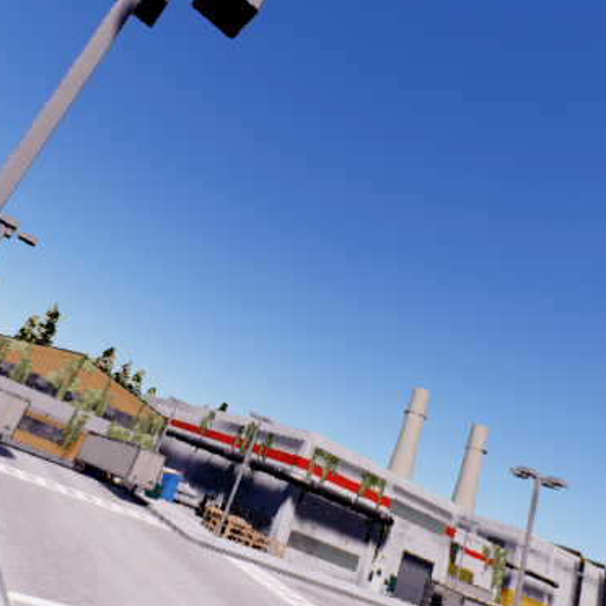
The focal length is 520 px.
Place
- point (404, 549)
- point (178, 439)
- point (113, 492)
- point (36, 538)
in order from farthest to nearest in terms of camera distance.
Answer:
1. point (178, 439)
2. point (404, 549)
3. point (113, 492)
4. point (36, 538)

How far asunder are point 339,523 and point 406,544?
953 cm

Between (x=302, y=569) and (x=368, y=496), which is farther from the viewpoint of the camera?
(x=368, y=496)

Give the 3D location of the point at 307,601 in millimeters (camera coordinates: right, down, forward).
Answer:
(48, 18009, 32833)

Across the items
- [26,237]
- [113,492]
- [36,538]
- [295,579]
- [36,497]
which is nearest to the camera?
[26,237]

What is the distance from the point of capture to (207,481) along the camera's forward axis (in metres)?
60.4

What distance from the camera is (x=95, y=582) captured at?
1848cm

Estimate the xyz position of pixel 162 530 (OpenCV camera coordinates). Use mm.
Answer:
(-9730, 15314, 35698)

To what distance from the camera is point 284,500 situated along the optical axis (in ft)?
159

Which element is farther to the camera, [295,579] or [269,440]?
[269,440]

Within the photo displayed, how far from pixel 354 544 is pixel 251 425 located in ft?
51.1

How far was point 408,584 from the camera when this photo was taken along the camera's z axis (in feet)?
186

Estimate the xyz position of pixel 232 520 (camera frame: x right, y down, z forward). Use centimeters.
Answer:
(-605, 1774, 4362)

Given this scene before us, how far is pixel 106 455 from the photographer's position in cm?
4757

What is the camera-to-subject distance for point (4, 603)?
12.7 m

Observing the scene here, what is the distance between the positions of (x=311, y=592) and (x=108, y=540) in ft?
57.1

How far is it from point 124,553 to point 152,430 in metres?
35.3

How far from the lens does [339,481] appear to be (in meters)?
52.0

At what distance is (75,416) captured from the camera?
5380 cm

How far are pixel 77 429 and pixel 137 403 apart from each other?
269 inches

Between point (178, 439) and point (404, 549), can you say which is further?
point (178, 439)

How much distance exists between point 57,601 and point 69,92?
618 inches

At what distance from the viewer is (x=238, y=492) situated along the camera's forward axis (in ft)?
180
